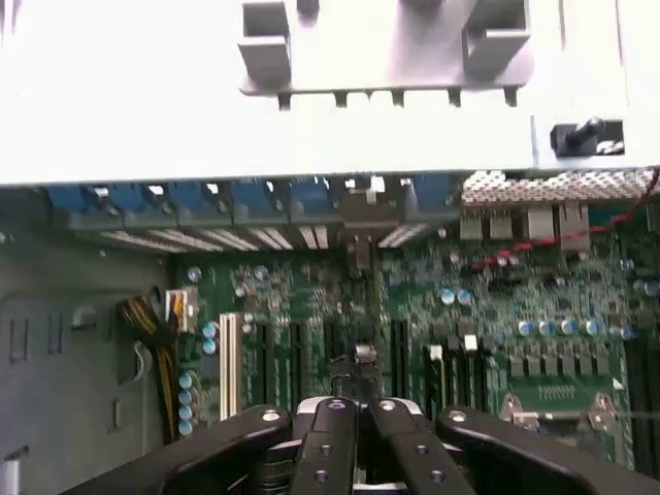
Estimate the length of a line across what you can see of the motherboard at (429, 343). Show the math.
Real size ≈ 28.9 cm
Edges: (178, 343), (653, 343)
Size in pixels = 653 - 178 = 475 px
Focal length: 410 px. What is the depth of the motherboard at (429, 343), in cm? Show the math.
Depth = focal length * real size / size in pixels = 410 * 28.9 / 475 = 24.9 cm
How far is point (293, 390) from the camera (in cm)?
24.6
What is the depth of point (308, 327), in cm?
25.0
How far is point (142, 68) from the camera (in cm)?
28.7
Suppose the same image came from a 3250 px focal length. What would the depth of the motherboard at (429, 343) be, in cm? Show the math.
Depth = focal length * real size / size in pixels = 3250 * 28.9 / 475 = 197.7 cm
